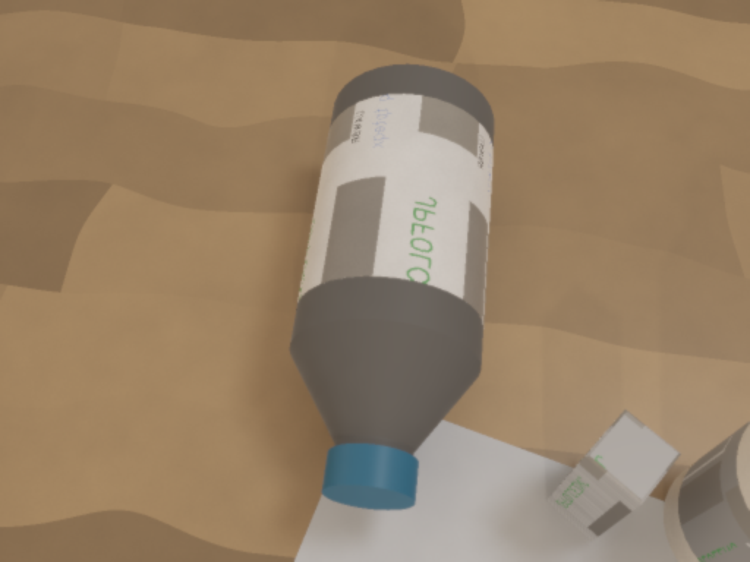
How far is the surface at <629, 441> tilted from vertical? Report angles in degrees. approximately 90 degrees
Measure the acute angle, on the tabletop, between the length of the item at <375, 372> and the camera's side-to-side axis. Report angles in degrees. approximately 83 degrees
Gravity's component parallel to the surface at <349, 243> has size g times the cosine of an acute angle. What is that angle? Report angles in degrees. approximately 61 degrees
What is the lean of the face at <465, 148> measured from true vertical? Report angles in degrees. approximately 52 degrees
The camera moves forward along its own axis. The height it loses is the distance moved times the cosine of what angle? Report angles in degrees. approximately 29 degrees
